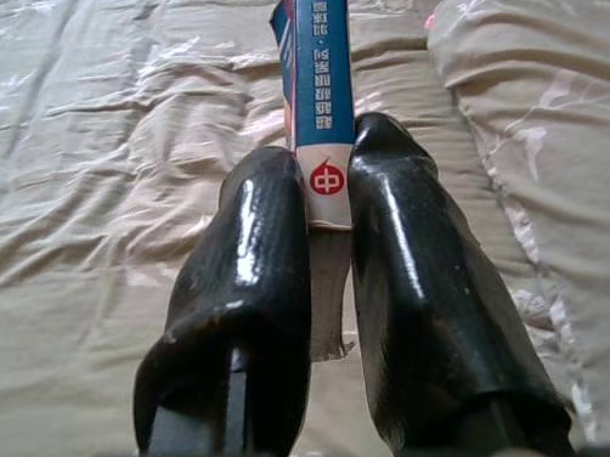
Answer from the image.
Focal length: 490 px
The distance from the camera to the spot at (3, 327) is 439 millimetres.
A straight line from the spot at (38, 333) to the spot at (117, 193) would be 173 millimetres long.
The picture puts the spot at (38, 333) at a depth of 434 millimetres.
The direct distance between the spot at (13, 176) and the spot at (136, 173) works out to 147 millimetres.
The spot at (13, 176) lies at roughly 568 millimetres from the camera.
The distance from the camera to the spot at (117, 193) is 541 millimetres.
